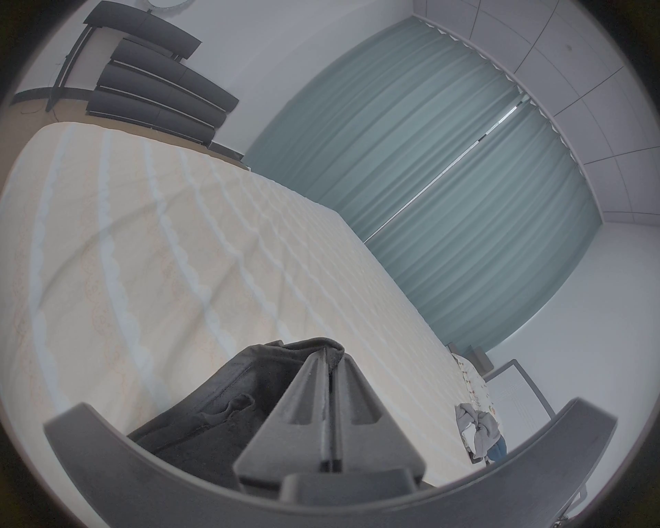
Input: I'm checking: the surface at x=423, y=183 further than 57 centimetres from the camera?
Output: yes
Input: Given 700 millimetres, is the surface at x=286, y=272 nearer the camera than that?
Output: yes
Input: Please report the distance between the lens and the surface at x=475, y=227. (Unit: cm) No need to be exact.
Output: 120
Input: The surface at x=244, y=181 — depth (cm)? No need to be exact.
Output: 42
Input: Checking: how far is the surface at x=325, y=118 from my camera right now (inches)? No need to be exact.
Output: 54
